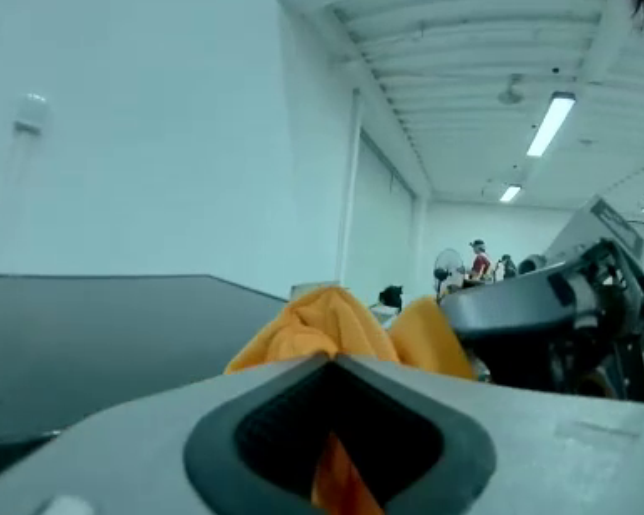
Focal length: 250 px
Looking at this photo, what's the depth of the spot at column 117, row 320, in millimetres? 305
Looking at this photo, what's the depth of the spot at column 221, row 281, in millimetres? 664
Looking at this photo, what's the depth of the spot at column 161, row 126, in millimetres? 731
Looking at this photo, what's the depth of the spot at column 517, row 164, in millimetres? 2999
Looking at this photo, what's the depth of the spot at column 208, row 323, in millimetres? 367
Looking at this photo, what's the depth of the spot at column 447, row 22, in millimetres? 1180
